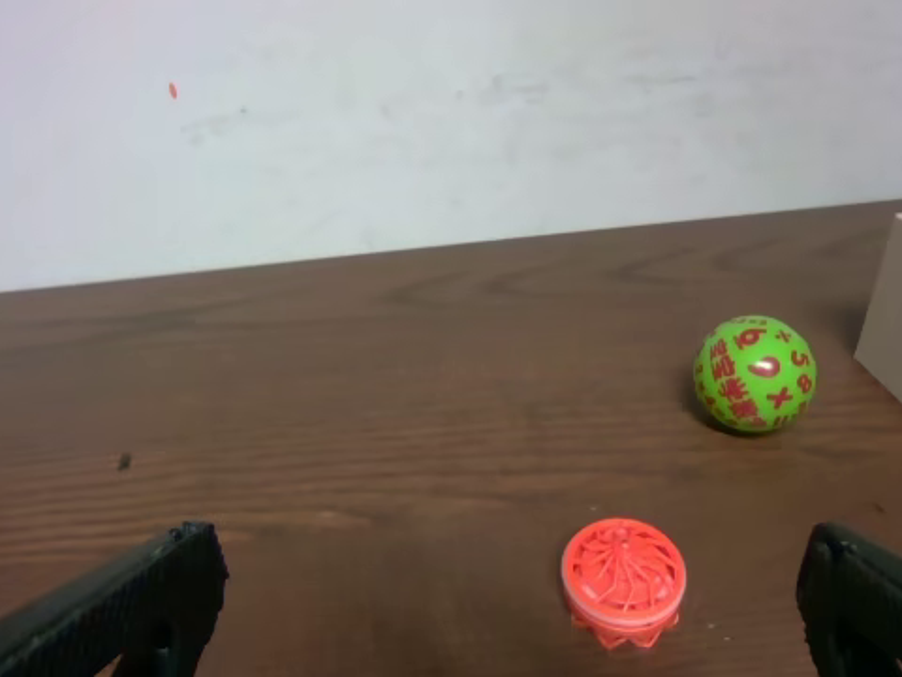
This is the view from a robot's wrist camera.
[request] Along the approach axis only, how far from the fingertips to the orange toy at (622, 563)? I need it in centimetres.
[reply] 12.1 cm ahead.
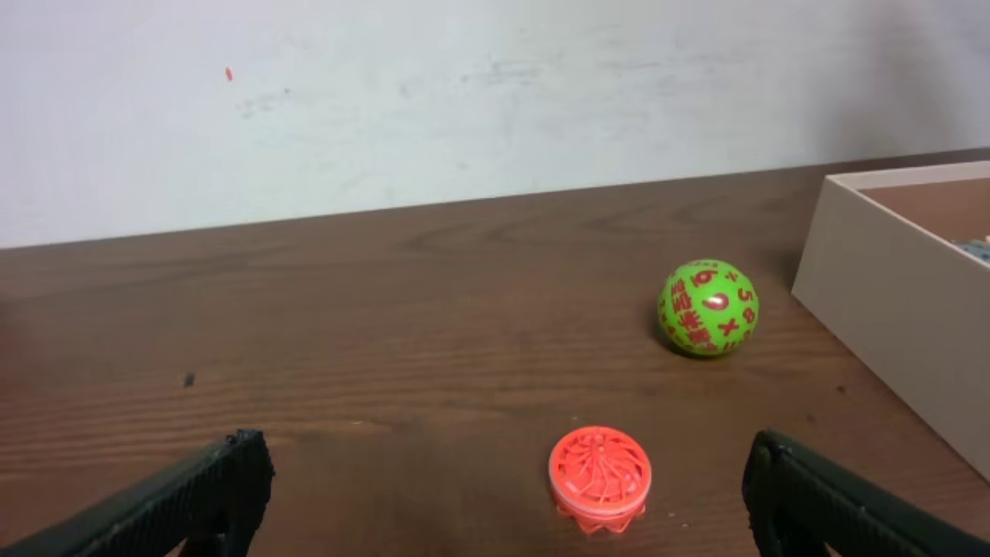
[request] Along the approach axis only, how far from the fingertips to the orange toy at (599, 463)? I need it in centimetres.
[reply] 12.0 cm ahead.
